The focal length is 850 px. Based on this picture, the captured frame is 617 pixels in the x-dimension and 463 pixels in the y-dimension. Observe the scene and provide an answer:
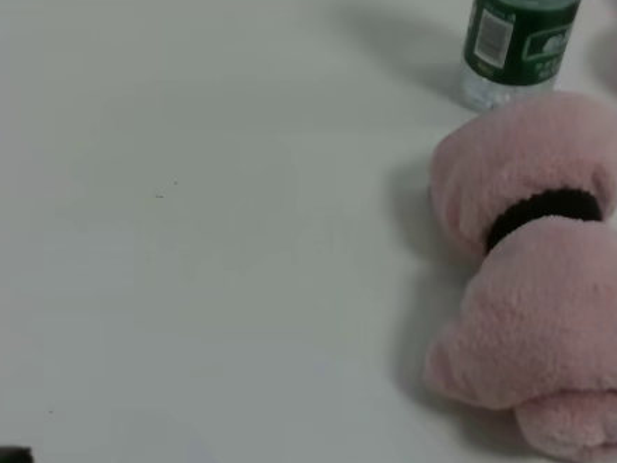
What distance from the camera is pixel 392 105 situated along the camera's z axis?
55.0cm

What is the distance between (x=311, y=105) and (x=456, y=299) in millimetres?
172

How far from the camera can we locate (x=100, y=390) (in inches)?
16.00

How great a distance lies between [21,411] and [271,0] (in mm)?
356

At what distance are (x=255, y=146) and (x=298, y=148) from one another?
0.027m

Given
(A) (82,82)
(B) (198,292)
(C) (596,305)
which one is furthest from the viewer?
(A) (82,82)

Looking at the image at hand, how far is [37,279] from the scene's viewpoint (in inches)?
17.76

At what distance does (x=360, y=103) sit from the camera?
55.2 centimetres

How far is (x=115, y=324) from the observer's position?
0.433 metres

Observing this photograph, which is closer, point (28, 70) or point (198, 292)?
point (198, 292)

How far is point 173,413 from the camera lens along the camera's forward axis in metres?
0.399

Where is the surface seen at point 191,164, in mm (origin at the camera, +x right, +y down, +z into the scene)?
(-69, -40, 511)

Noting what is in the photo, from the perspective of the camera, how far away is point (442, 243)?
472 mm

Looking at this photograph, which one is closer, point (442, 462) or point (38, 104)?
point (442, 462)

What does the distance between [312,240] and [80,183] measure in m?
0.141

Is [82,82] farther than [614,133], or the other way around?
[82,82]

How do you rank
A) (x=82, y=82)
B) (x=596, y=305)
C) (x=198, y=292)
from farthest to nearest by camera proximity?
(x=82, y=82) → (x=198, y=292) → (x=596, y=305)

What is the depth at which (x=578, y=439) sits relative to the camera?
35.3cm

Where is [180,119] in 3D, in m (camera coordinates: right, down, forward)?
(-0.080, -0.070, 0.538)

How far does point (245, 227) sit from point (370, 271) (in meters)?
0.075

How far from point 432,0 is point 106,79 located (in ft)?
0.792

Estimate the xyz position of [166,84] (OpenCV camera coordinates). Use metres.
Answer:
(-0.092, -0.095, 0.560)

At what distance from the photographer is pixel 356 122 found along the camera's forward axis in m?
0.539
